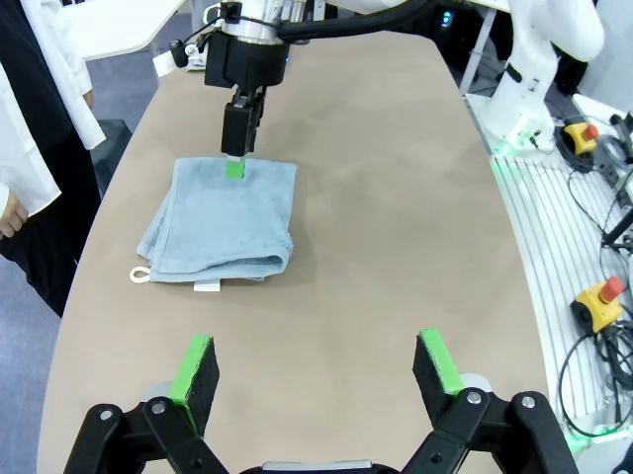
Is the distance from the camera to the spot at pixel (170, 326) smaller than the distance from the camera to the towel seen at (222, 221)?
yes
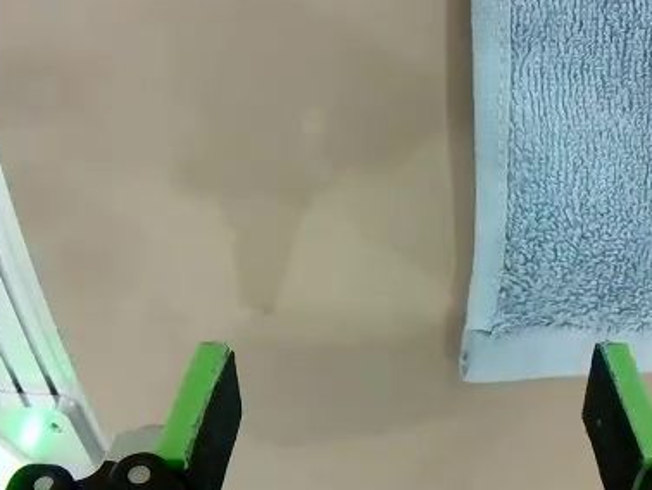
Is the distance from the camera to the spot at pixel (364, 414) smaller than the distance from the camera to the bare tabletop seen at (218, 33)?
no
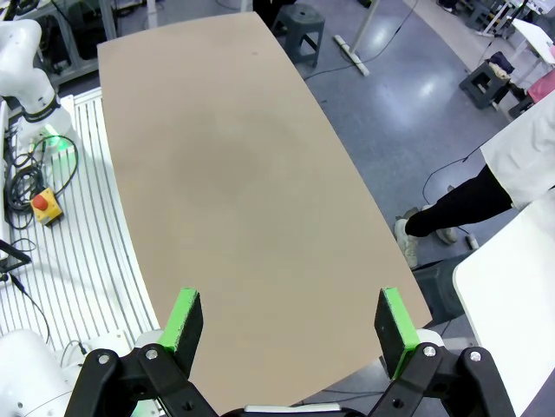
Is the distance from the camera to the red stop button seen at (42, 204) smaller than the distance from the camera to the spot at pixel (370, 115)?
yes
